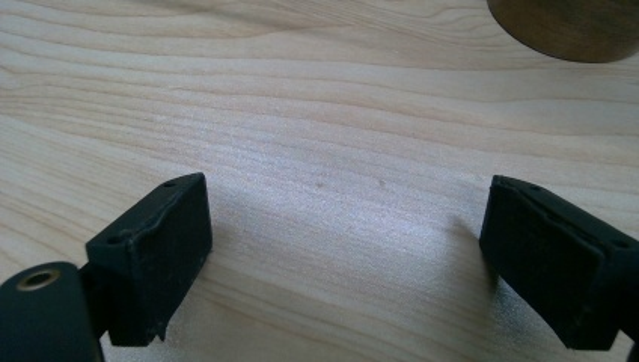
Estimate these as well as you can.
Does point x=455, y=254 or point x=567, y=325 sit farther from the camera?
I think point x=455, y=254.

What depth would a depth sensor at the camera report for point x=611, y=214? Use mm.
Close to 104 mm.

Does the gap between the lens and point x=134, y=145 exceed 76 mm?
Yes

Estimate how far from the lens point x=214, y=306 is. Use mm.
92 mm.

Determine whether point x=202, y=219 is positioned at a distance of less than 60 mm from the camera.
No

